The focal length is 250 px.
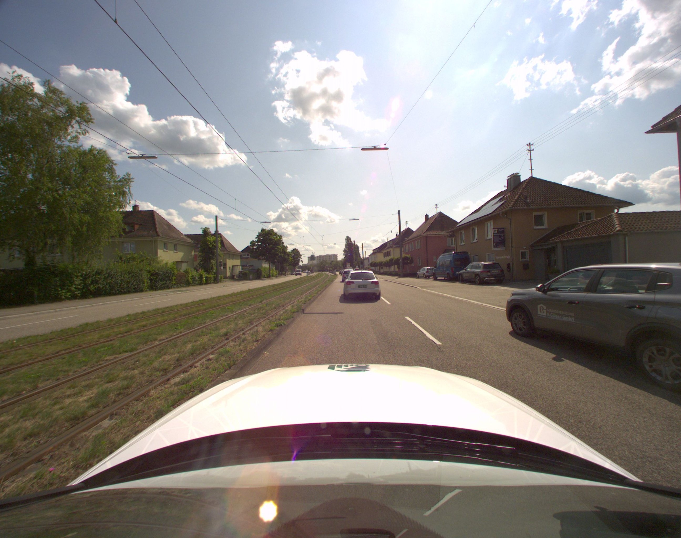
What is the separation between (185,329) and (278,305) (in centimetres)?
432

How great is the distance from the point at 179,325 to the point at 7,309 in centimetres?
1672

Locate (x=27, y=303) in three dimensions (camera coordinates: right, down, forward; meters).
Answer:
(-20.65, 2.32, 16.56)

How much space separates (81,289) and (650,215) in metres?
37.8

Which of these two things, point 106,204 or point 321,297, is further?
point 106,204

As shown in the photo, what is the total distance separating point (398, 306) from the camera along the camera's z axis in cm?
1027

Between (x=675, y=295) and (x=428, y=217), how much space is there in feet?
164

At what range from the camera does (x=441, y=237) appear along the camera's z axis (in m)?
41.7

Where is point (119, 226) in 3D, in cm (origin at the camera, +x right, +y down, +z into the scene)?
(-1907, -339, 2156)

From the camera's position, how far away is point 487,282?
64.3 feet

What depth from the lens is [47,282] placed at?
56.3ft

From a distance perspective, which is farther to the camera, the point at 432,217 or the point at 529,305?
the point at 432,217

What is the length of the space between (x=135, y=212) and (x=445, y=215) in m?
48.0

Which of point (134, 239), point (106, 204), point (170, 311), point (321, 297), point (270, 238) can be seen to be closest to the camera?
point (170, 311)

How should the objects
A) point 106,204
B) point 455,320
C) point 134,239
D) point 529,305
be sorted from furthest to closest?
point 134,239, point 106,204, point 455,320, point 529,305

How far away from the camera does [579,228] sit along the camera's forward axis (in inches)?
626

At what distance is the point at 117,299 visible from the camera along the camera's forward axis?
19.5 meters

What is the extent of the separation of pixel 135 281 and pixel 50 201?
9403 mm

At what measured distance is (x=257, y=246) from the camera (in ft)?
204

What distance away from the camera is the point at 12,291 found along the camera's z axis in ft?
54.6

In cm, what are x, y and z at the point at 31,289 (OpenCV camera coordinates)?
(-2030, 138, 1649)

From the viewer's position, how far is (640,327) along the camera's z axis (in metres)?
3.47

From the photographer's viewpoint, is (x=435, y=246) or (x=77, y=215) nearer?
(x=77, y=215)
